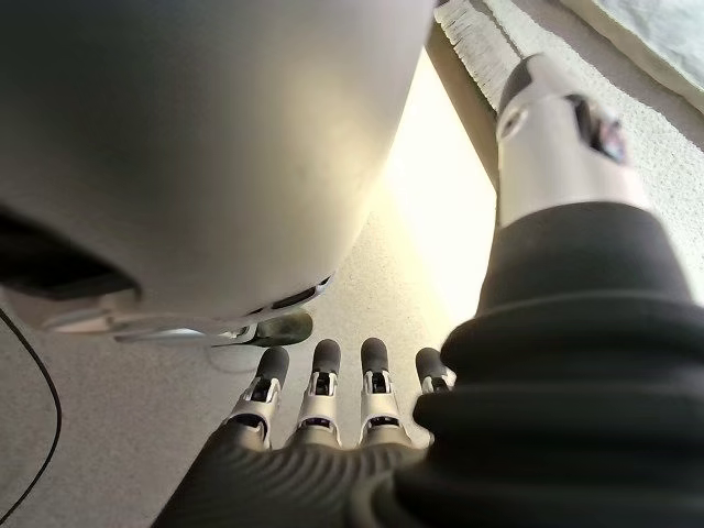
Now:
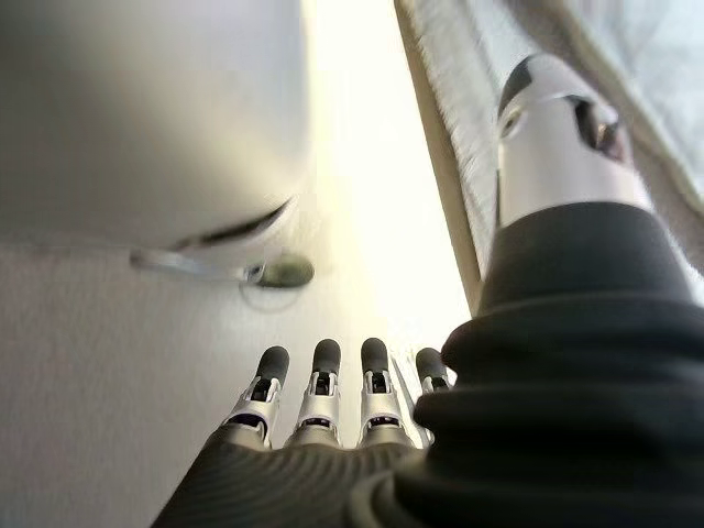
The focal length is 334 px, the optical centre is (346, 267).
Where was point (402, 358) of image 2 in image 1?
hidden
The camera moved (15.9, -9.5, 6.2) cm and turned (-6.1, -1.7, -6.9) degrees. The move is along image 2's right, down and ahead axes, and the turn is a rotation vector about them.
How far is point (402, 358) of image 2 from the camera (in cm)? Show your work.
In image 1: hidden, so can't triangulate
Depth ≈ 57.4 cm
